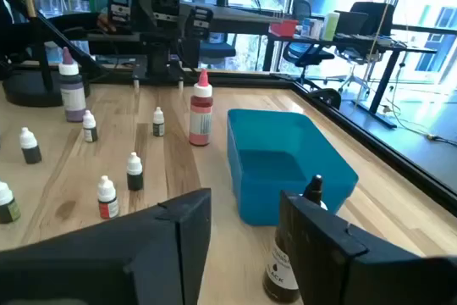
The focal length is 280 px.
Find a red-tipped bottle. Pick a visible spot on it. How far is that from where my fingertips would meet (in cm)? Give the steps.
Where the fingertips would meet: at (249, 200), depth ≈ 10.9 cm
Red-tipped bottle: at (201, 98), depth ≈ 40.6 cm
Forward = object depth − fingertip depth = 40.6 − 10.9 = 29.7 cm
Right of the fingertips ≈ -4.1 cm
Down from the fingertips ≈ -10.0 cm
Straight-line distance = √(forward² + right² + down²) = √(29.7² + (-4.1)² + (-10.0)²) = 31.6 cm
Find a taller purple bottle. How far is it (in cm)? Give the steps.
Pixel: (71, 83)
Opposite edges: (67, 48), (76, 121)
Size in pixels = √((76 − 67)² + (121 − 48)²) = 74 px
Real size ≈ 11.8 cm
Depth = focal length × real size ÷ size in pixels = 280 × 11.8 ÷ 74 = 44.6 cm
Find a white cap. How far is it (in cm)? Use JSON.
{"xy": [0, 191], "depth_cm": 25.9}
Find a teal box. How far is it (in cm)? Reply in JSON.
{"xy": [280, 151], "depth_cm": 46.1}
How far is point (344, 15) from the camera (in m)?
2.35
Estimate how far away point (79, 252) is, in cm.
4.5
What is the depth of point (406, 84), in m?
3.69
